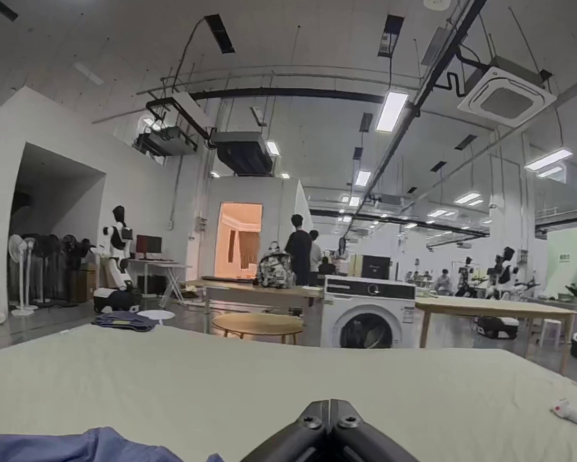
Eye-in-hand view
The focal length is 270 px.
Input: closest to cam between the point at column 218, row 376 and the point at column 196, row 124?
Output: The closer one is the point at column 218, row 376.
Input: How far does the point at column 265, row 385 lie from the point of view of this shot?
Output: Approximately 66 centimeters.
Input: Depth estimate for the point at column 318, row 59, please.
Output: 503 centimeters or so.
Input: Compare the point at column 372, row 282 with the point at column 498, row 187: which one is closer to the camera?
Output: The point at column 372, row 282 is closer to the camera.
